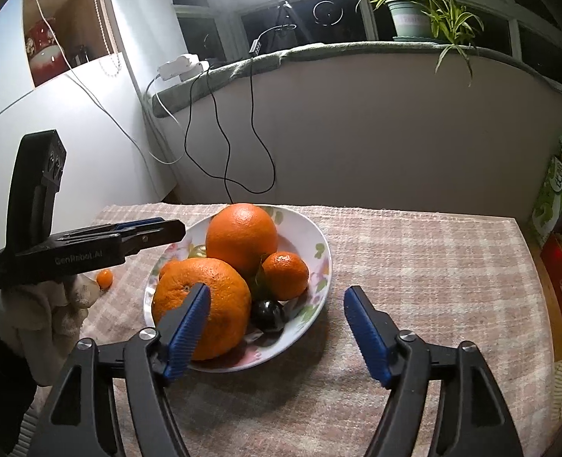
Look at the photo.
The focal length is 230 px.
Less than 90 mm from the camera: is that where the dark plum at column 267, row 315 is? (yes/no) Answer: no
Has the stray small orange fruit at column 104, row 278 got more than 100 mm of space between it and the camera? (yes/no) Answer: yes
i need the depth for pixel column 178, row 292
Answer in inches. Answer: 5.2 in
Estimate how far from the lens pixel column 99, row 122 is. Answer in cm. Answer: 43.8 cm
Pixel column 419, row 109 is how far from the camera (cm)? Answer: 38.1 cm
